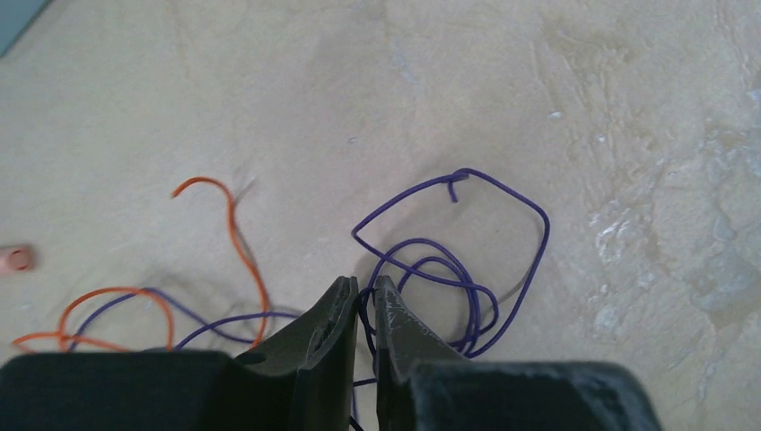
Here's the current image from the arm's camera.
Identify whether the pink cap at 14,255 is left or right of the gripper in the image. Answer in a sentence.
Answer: To reach the pink cap at 14,255, the hand has to go left.
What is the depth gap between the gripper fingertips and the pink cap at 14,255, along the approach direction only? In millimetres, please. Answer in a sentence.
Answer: Along the tool axis, the pink cap at 14,255 sits beyond the tool tip by 23mm.
